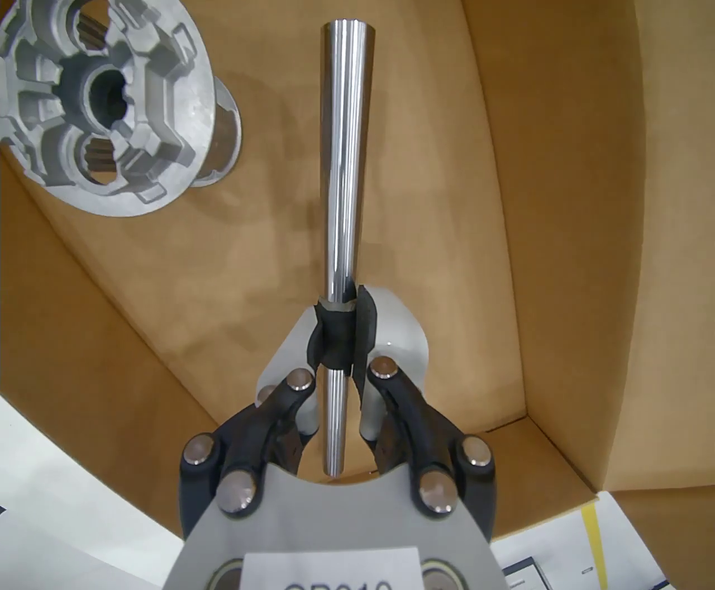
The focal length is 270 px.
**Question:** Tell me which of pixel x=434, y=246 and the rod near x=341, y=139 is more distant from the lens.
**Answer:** Pixel x=434, y=246.

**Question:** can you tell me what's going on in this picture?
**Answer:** a gripper is holding a shiny metal rod inside a cardboard box, with a cast metal part off to the upper left.

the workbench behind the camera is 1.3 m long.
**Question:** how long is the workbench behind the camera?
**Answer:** 1.3 m long

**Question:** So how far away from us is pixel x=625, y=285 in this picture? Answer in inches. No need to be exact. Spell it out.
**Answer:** Three inches.

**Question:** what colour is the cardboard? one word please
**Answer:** brown

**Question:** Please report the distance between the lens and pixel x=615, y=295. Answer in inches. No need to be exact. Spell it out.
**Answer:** Three inches.

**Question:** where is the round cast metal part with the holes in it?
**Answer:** it's in the cardboard box, to the left of the shiny metal rod.

